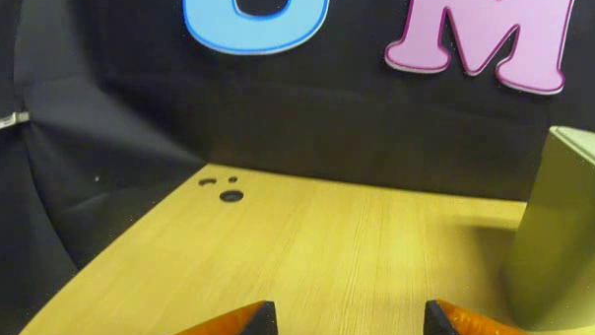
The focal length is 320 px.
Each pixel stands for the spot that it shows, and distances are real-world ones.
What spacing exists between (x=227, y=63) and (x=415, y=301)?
0.59m

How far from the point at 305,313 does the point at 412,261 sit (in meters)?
0.21

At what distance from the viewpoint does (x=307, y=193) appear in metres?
0.71

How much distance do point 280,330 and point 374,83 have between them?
49.0 centimetres

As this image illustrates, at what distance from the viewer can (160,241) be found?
53.0cm

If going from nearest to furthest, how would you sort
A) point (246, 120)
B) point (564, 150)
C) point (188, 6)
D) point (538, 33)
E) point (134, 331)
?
point (564, 150), point (134, 331), point (538, 33), point (188, 6), point (246, 120)

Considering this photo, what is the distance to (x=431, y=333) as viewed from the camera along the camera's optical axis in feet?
0.42

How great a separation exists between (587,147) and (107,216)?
1.02 m

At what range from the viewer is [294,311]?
395 mm

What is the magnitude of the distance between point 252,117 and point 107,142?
0.41m

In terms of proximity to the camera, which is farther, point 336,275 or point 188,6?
point 188,6

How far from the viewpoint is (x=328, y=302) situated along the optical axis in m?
0.41

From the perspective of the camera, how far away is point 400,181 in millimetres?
672

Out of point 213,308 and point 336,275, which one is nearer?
point 213,308

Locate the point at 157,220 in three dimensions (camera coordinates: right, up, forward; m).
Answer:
(-0.291, -0.119, 0.596)

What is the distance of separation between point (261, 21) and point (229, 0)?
0.275ft

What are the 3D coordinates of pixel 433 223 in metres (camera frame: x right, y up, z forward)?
(0.275, -0.130, 0.591)

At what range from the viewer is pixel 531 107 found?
0.47 meters

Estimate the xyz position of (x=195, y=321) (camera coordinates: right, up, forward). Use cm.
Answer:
(-14.7, -23.4, 36.8)

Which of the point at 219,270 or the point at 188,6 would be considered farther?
the point at 188,6

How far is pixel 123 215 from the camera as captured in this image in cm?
79.0

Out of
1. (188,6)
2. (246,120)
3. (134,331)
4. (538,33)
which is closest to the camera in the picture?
(134,331)

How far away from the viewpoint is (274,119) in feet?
2.15
